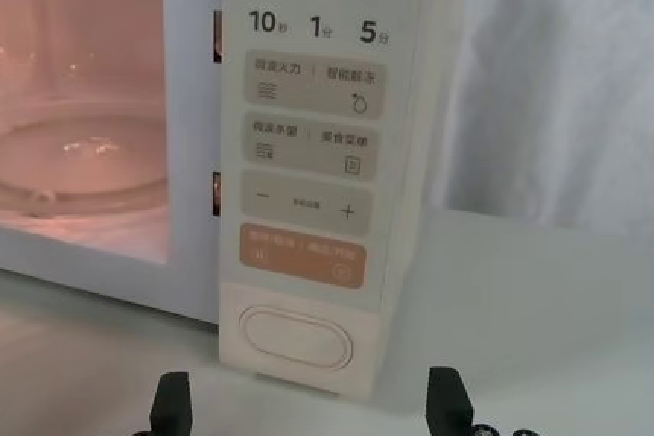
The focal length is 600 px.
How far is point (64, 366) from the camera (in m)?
0.322
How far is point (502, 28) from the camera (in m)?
0.542
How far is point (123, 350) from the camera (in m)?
0.337
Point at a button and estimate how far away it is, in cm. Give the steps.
Pixel: (279, 333)
Edge pixels: (240, 323), (351, 351)
Span in pixels = √((351 − 240)² + (351 − 323)²) = 114 px
Actual span ≈ 5.6 cm
Depth = focal length × actual span / span in pixels = 600 × 5.6 / 114 = 29.5 cm
